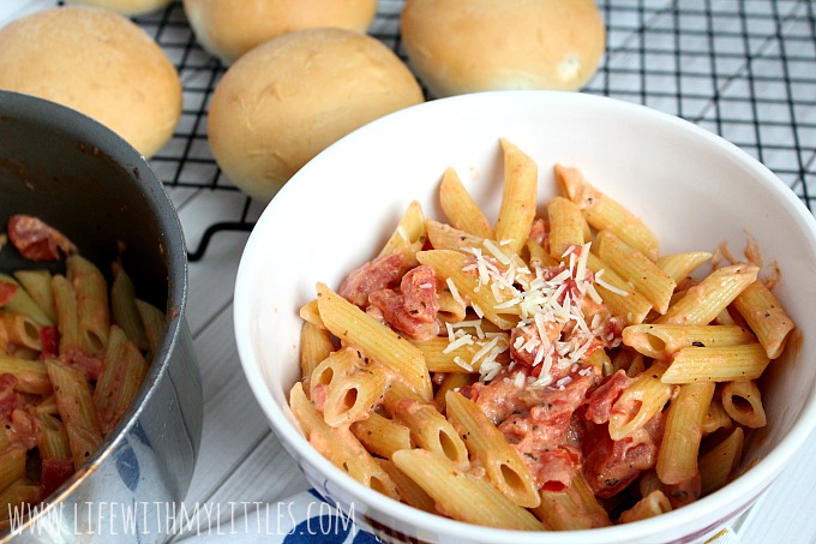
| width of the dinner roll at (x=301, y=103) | 8 centimeters |
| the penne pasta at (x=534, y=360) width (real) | 15 centimeters |
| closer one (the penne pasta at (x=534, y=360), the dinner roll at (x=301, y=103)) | the penne pasta |
